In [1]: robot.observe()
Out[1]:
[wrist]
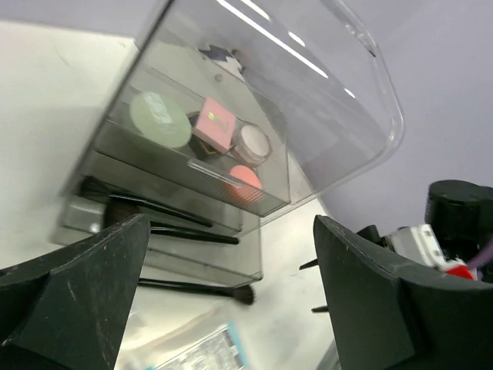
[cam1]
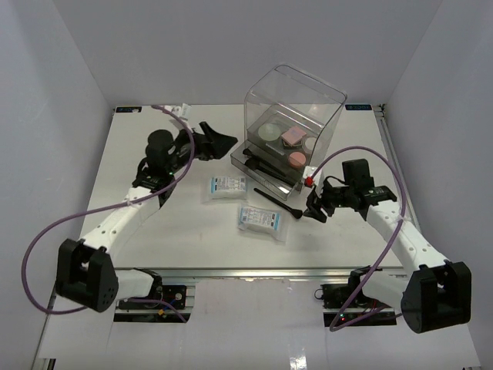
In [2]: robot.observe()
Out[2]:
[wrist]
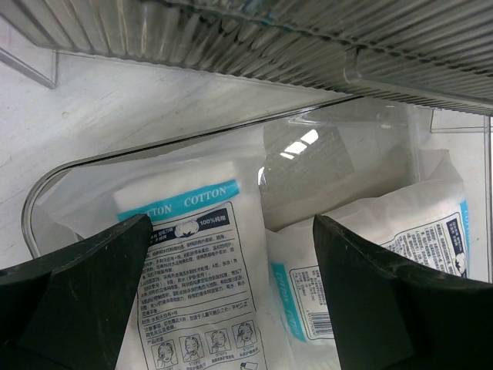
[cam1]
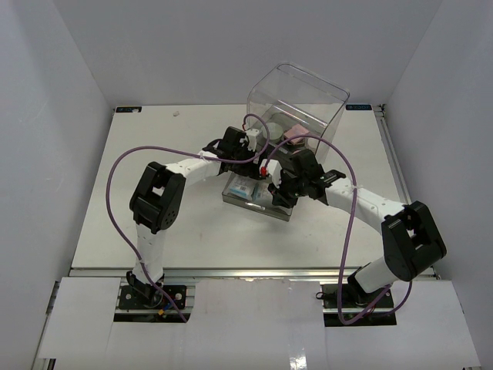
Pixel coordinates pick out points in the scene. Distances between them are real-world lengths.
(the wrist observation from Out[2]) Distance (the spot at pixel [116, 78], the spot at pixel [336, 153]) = 13.7 cm
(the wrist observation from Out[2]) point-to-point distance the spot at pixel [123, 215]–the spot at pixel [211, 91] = 8.0 cm
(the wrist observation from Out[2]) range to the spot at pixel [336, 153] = 19.7 cm
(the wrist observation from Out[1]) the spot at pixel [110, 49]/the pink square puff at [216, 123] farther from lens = the spot at pixel [110, 49]
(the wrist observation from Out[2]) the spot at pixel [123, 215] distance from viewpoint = 14.1 cm
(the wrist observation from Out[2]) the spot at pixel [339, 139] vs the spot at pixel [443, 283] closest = the spot at pixel [443, 283]
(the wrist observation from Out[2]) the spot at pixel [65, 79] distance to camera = 14.3 cm
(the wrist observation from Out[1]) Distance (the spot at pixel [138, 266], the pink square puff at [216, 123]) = 28.8 cm
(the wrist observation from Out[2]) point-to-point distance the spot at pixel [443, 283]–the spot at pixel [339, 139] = 14.1 cm
